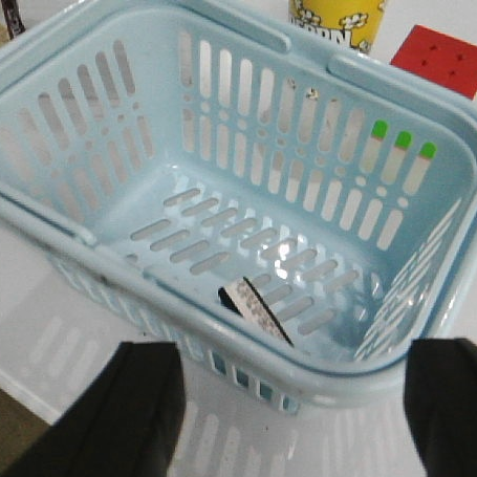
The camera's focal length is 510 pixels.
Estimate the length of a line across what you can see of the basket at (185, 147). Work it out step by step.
True size ≈ 24.4 cm
Edges: (144, 328), (283, 24)
Apparent size = √((283 - 144)² + (328 - 24)²) = 334 px
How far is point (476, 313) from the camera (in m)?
0.467
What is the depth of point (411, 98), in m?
0.345
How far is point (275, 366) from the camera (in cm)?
22.9
